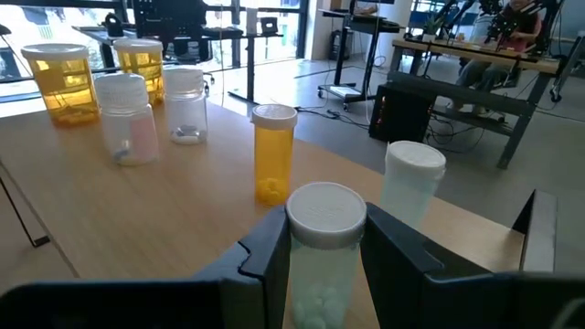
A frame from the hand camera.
Input: What distance separates the bottle @ (186,100) from the camera? Measure in inches. Roughly is fine.
Output: 9
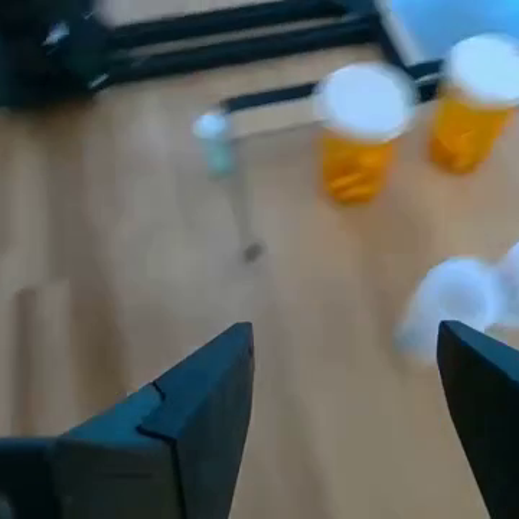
Input: What distance separates the white cap @ (365,94) from the camera? Measure in inches. Roughly is fine.
Output: 9
